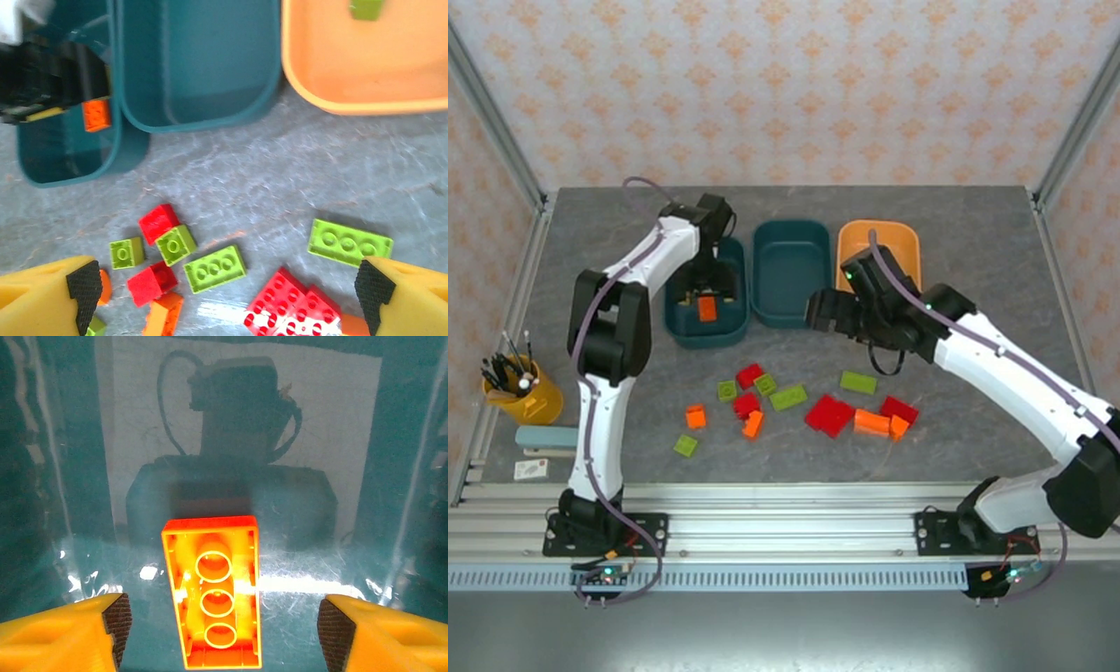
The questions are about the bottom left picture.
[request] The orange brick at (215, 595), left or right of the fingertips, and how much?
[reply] 0.3 centimetres to the left.
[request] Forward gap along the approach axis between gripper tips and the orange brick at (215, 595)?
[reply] 1.2 centimetres.
